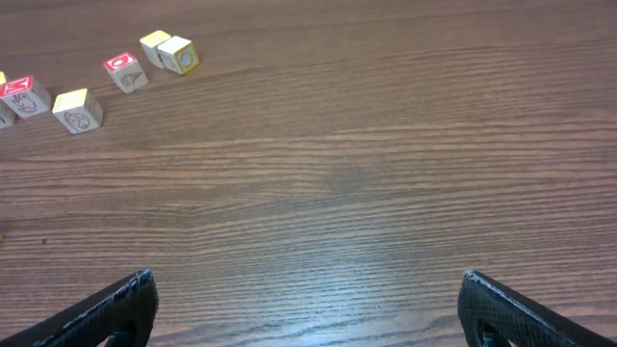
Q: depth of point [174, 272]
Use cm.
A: Around 22 cm
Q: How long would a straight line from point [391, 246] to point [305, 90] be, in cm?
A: Around 19 cm
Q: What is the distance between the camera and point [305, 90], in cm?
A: Around 33 cm
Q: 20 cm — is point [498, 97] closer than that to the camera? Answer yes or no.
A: No
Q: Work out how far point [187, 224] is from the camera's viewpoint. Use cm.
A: Around 24 cm
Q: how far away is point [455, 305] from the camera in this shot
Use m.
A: Around 0.19 m
